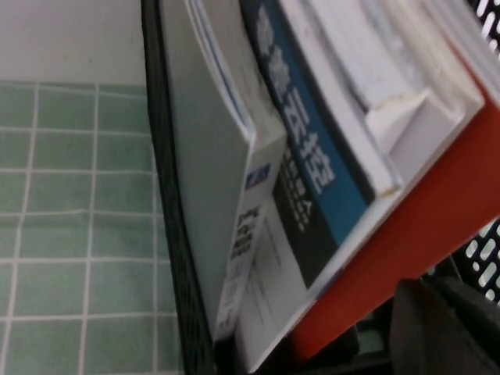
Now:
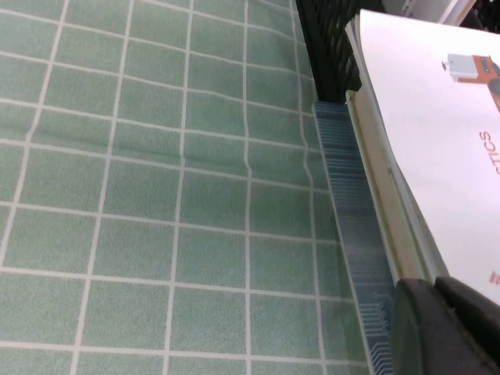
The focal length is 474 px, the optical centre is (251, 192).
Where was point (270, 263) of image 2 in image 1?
out of view
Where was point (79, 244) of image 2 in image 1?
out of view
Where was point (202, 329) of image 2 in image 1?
out of view
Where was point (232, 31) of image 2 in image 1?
[71, 272]
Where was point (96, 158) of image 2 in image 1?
out of view
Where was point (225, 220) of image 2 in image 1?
out of view
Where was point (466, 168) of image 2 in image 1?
out of view
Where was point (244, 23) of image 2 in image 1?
[88, 256]
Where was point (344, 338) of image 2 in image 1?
out of view
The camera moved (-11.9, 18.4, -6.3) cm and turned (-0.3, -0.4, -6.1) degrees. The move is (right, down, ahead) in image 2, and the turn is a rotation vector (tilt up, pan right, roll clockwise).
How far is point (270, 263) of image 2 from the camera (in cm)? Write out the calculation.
Same point in image 1: out of view, so can't triangulate
Depth by eye ≈ 31.8 cm
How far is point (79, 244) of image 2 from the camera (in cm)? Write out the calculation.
Same point in image 1: out of view, so can't triangulate
Depth by eye ≈ 28.7 cm
